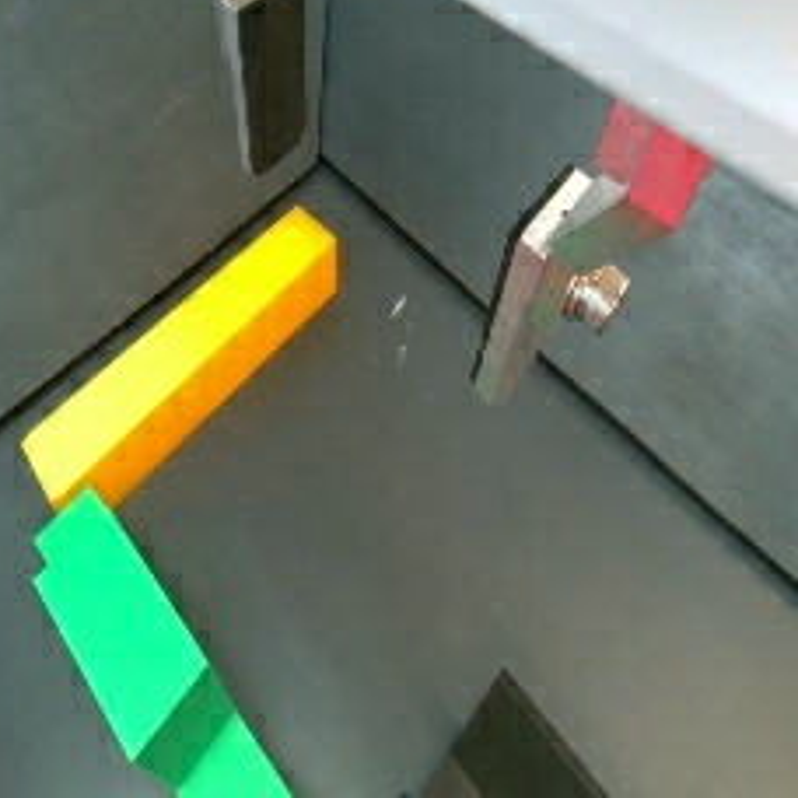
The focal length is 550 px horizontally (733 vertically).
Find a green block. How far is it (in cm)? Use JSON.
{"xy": [155, 687], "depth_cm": 17.2}
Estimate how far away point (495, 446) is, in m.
0.328
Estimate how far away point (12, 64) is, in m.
0.316
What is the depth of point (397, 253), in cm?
40.1
